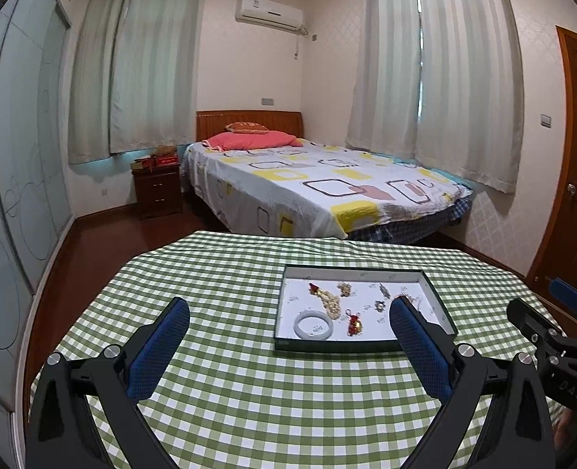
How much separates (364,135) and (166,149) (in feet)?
6.064

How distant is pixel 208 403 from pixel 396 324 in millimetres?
294

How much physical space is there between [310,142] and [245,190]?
176.9cm

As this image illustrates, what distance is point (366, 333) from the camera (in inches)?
15.29

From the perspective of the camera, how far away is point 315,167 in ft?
4.415

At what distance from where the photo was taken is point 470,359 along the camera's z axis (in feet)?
0.186

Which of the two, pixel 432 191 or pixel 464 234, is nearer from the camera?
pixel 432 191

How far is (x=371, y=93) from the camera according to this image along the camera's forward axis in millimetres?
1875

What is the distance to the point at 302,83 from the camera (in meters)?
2.695

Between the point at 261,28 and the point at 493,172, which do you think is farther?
the point at 261,28

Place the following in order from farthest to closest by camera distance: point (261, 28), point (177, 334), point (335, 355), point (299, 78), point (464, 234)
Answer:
point (299, 78)
point (261, 28)
point (464, 234)
point (335, 355)
point (177, 334)

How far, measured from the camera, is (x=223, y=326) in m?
0.397

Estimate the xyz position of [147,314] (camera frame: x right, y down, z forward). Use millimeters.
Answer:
(-273, 156, 398)

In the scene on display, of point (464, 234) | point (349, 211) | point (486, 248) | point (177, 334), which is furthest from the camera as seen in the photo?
point (464, 234)

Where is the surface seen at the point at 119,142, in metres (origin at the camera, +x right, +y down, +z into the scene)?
(-1.545, -0.834, 1.721)

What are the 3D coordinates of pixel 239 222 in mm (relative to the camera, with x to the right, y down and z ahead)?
(-264, -65, 1302)

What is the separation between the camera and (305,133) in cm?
288.7

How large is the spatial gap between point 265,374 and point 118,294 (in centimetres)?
36.6

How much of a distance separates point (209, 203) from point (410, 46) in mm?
2096

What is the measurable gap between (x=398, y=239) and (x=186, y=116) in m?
2.150

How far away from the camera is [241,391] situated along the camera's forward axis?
286mm

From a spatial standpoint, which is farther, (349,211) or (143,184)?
(143,184)

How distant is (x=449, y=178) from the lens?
1.517 metres
